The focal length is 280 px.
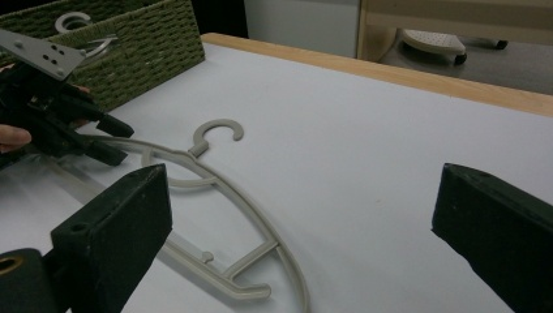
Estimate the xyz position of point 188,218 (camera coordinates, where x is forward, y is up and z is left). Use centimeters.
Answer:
(28.0, -6.1, 8.6)

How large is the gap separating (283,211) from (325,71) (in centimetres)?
29.4

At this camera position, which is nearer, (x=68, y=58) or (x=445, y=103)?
(x=68, y=58)

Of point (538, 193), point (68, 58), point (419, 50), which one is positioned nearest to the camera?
point (538, 193)

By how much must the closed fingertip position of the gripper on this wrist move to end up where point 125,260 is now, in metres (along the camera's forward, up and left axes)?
(-0.047, -0.018, 0.044)

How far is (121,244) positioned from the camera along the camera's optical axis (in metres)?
0.064

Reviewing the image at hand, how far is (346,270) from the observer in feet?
0.742

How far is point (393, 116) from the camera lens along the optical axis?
367 millimetres

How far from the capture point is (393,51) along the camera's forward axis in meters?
1.852

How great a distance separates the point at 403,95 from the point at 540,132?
15.6cm

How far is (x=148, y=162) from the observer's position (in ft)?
1.095

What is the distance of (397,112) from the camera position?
37.2cm

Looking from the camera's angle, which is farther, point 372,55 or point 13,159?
point 372,55

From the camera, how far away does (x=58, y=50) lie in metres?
0.298

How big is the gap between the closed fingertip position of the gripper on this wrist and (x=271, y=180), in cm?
19.5

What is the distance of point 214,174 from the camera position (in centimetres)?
31.3

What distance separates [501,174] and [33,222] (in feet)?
1.582

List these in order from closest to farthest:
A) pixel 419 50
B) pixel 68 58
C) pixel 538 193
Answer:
pixel 538 193 < pixel 68 58 < pixel 419 50

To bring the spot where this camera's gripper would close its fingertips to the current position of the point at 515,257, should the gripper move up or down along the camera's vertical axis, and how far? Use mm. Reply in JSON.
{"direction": "down", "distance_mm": 18}

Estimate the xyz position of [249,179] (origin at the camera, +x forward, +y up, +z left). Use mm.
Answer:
(311, -25, 29)

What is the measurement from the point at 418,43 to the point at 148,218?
6.445 ft

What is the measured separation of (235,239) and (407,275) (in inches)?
5.71

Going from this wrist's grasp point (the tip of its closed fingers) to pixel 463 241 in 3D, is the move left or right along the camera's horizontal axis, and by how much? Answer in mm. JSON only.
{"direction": "right", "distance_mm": 47}

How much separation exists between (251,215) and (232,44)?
0.480 m

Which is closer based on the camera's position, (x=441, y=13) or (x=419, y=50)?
(x=441, y=13)

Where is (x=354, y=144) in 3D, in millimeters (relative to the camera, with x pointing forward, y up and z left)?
(337, 14, -93)

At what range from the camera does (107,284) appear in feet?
0.195
